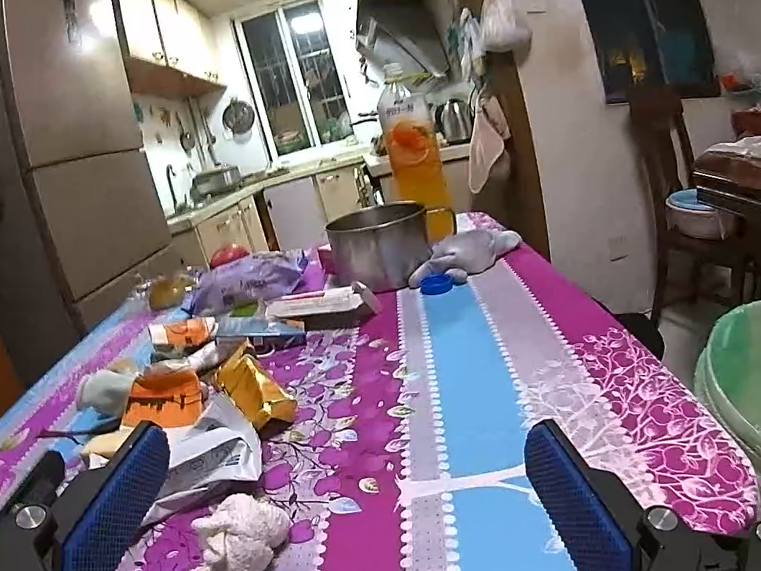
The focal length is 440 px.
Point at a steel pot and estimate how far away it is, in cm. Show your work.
Pixel: (377, 243)
Endpoints: (333, 258), (429, 238)
Size in the image = √((429 - 333)² + (258 - 238)²) = 98 px
Actual size ≈ 13.1 cm
Depth = focal length · actual size / size in the image = 440 · 13.1 / 98 = 58.8 cm
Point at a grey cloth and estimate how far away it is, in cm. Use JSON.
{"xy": [467, 250], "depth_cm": 54.2}
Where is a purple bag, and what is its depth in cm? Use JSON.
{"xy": [251, 275], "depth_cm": 64.7}
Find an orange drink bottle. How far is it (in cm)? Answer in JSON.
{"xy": [409, 146], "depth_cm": 66.9}
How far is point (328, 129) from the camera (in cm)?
364.8
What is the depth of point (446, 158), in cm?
170.8
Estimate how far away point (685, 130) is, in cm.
131.4
